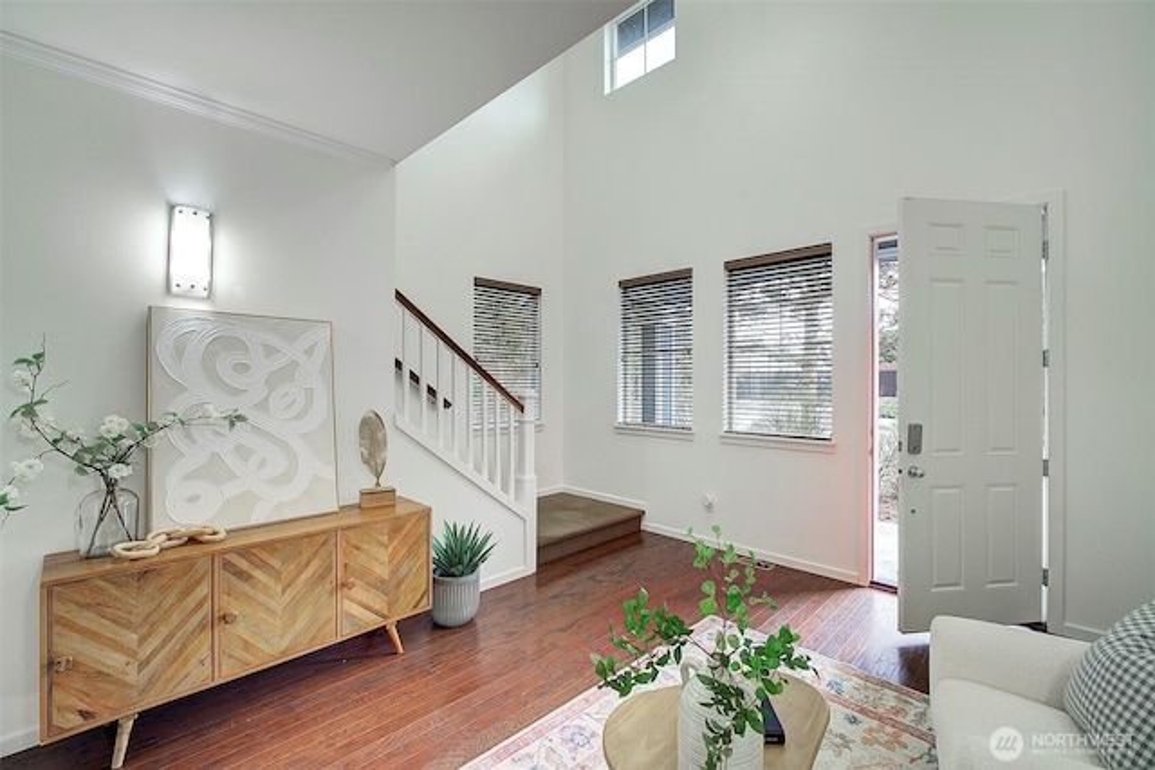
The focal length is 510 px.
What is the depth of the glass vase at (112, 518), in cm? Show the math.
Endpoints: (101, 487), (101, 557)
True size ≈ 27.3 cm
Size in pixels = 557 - 487 = 70 px
Depth = focal length · true size / size in pixels = 510 · 27.3 / 70 = 198.9 cm
